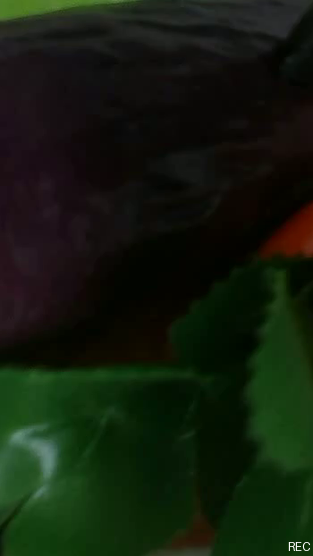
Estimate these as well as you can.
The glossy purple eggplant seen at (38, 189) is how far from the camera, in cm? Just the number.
9.8
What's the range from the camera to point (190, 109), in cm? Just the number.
11.0
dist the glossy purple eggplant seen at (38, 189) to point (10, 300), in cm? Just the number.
1.4
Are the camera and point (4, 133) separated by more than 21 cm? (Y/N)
N.
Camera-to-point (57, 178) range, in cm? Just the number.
9.9
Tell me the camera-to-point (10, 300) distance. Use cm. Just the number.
9.8
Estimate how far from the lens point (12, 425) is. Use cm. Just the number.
9.6
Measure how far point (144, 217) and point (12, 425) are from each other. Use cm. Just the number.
3.1
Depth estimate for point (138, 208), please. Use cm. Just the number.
10.4
